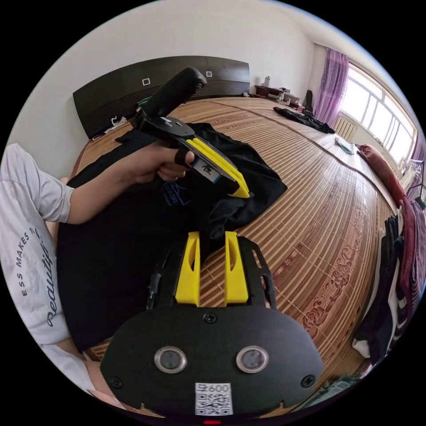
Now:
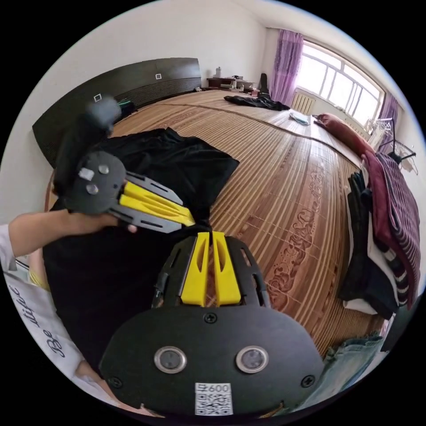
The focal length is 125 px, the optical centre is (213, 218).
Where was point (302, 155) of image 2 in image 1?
[348, 187]
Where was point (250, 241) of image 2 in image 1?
[297, 270]
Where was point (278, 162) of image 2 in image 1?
[327, 190]
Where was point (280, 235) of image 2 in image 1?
[324, 269]
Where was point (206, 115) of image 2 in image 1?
[258, 122]
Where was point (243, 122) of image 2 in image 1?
[294, 138]
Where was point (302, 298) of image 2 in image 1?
[328, 333]
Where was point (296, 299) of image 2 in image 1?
[324, 333]
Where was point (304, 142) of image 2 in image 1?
[350, 173]
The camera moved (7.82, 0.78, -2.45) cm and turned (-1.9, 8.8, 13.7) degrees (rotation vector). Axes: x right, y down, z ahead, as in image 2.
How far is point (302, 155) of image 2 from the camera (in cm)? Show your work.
Match in image 1: (348, 187)
Lens distortion: too large to triangulate
Depth by eye ≈ 42.0 cm
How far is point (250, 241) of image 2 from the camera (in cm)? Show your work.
Match in image 1: (297, 270)
Lens distortion: too large to triangulate
Depth by eye ≈ 26.3 cm
